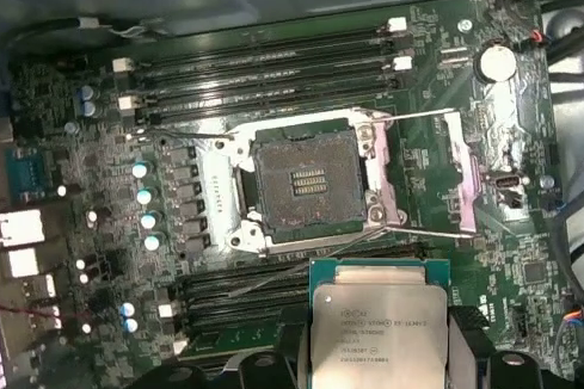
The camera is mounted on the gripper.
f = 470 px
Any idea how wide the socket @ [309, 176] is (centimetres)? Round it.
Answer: I'd say 6 cm.
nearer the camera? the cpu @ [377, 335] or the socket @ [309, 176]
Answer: The cpu is nearer the lens.
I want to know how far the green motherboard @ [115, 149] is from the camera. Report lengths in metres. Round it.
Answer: I'd say 0.27 m.
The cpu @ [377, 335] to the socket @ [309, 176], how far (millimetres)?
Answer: I'd say 134 mm.
